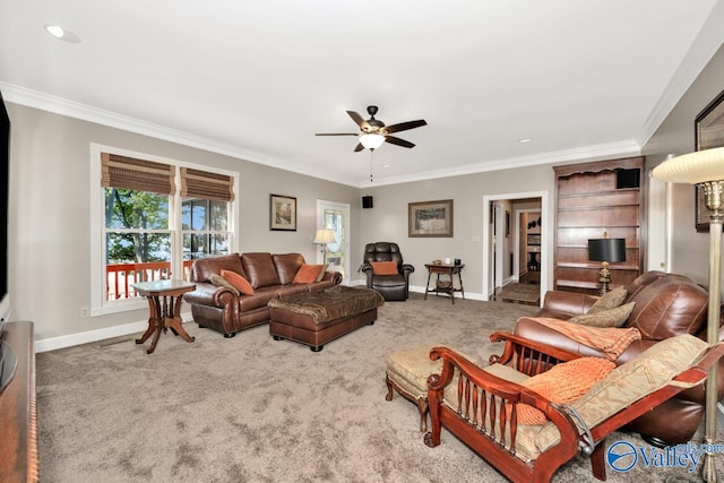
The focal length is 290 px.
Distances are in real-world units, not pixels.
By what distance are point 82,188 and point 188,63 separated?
207 centimetres

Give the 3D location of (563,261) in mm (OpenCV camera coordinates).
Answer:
(3260, 329, 4730)

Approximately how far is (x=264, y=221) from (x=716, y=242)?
5.07 m

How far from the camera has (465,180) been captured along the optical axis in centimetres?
581

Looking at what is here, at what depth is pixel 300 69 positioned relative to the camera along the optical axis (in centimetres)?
247

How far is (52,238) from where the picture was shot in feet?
10.0

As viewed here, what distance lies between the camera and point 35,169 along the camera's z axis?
296 cm

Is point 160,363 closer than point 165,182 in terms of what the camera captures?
Yes

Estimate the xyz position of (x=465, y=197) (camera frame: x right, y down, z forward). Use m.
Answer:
(2.05, -0.87, 5.80)

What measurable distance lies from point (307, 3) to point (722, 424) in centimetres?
368

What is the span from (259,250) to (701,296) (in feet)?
16.5

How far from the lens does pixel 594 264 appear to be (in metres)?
4.50

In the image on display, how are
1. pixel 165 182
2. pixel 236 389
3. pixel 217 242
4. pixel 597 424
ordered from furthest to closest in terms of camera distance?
pixel 217 242 → pixel 165 182 → pixel 236 389 → pixel 597 424

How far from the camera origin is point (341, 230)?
272 inches

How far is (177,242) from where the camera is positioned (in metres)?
4.07

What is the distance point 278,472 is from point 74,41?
126 inches

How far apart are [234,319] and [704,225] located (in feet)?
14.3

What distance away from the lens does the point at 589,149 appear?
180 inches

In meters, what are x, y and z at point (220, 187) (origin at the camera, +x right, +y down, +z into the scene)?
(-2.16, -0.83, 4.46)

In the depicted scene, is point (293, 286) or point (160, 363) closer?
point (160, 363)

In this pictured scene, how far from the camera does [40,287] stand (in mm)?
2996

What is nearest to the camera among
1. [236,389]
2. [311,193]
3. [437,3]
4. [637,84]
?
[437,3]

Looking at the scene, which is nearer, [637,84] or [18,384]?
[18,384]
